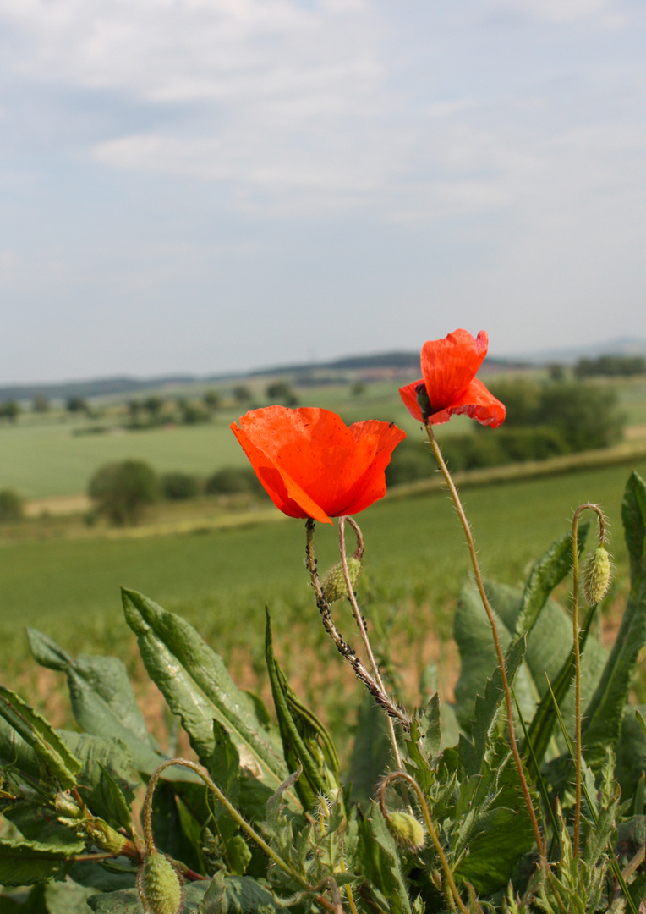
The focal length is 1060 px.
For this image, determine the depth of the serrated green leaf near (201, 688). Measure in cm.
46.7 centimeters or so.
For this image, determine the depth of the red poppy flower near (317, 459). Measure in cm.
38.7 centimeters or so.
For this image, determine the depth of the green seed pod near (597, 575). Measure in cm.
38.1 centimeters or so.
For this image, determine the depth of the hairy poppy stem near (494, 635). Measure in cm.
34.6 centimeters or so.
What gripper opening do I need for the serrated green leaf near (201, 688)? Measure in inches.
Approximately 1.1 inches.
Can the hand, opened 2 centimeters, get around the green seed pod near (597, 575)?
yes
